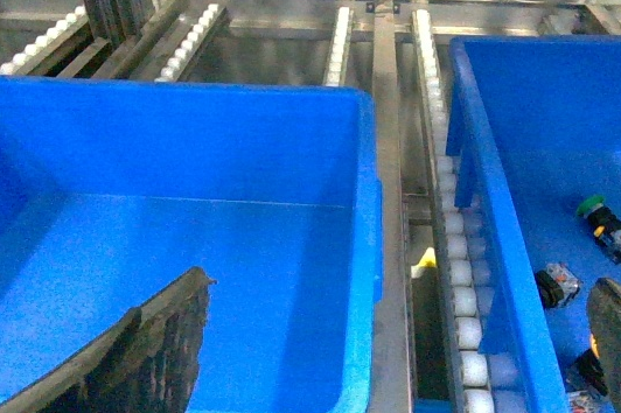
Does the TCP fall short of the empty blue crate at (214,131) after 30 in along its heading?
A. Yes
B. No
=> B. No
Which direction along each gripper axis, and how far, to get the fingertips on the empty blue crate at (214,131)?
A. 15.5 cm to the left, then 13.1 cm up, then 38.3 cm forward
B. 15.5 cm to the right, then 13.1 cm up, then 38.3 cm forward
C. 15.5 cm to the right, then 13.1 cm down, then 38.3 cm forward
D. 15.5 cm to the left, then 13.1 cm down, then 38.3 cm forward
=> D. 15.5 cm to the left, then 13.1 cm down, then 38.3 cm forward
